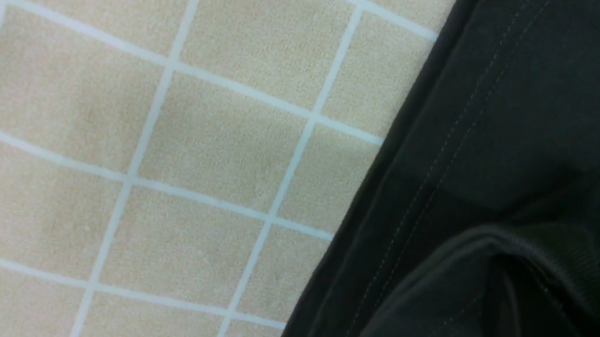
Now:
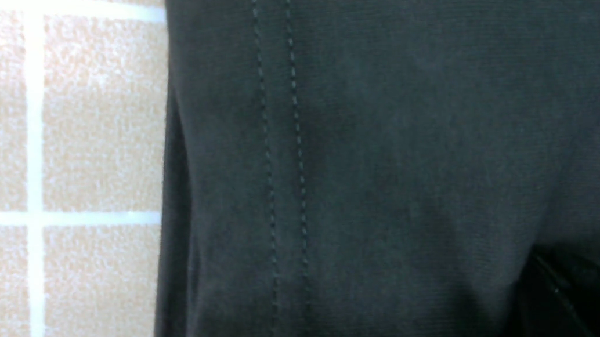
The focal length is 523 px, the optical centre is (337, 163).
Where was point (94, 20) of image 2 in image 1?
[387, 22]
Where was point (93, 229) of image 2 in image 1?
[338, 133]
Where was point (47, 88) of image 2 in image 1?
[349, 50]
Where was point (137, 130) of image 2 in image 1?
[381, 87]
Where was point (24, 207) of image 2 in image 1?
[311, 109]
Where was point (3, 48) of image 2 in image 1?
[338, 22]
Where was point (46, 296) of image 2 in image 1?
[300, 159]
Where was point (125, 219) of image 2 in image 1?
[355, 133]
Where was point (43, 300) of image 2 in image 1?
[298, 161]
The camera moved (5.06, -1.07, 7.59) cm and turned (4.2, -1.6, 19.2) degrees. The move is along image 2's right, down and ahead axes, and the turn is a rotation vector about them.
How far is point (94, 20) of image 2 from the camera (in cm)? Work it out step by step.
Same point in image 1: (387, 22)
Lens distortion: small
With the camera's turn undone = (387, 22) rotated by (-4.2, 1.6, -19.2) degrees = (358, 51)
Shift in x = 358 - 94 = 264 px
Pixels from centre = 358 - 337 = 21 px
Depth = (focal length * move right - pixels from centre * move ahead) / shift = (523 * 5.06 - 21 * 7.59) / 264 = (2646.38 - 159.39) / 264 = 2486.99 / 264 = 9.4 cm
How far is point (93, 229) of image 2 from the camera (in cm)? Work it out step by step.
Same point in image 1: (338, 133)
Lens distortion: small
With the camera's turn undone = (338, 133) rotated by (-4.2, 1.6, -19.2) degrees = (349, 170)
Shift in x = 349 - 93 = 256 px
Pixels from centre = 349 - 337 = 12 px
Depth = (focal length * move right - pixels from centre * move ahead) / shift = (523 * 5.06 - 12 * 7.59) / 256 = (2646.38 - 91.08) / 256 = 2555.3 / 256 = 10.0 cm
